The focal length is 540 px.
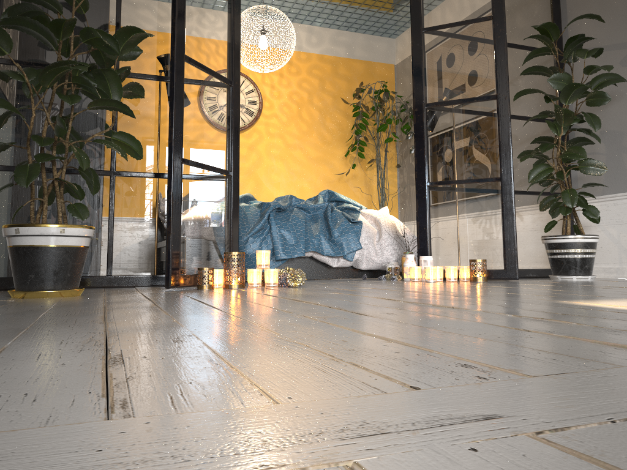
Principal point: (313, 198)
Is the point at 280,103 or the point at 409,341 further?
the point at 280,103

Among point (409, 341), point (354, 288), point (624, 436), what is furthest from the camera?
point (354, 288)

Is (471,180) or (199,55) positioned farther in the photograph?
(471,180)

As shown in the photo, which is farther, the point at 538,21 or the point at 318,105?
the point at 318,105

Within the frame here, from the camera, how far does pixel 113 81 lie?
8.74ft

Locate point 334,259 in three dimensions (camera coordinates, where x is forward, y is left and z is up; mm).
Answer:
(3910, -148, -446)

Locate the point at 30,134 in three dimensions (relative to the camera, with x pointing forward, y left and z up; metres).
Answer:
(2.22, 1.16, 0.26)

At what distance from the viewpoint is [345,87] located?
6.64 metres

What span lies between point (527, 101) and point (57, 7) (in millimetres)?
3306

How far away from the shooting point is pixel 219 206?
3094mm

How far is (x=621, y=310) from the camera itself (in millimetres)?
1478

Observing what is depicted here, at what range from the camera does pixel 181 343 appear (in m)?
0.93

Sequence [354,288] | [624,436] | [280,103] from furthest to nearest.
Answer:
[280,103]
[354,288]
[624,436]

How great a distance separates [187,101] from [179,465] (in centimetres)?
265

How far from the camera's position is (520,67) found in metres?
4.20

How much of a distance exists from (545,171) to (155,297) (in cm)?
259

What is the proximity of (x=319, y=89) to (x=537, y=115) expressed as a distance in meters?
3.16

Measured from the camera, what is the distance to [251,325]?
3.95 feet

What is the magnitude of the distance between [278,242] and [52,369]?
299 centimetres

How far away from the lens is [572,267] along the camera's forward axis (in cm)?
354

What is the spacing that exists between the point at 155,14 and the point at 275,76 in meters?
3.15

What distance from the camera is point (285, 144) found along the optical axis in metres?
6.27

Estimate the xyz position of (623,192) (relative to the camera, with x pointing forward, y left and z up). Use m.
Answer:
(3.83, -2.19, 0.04)
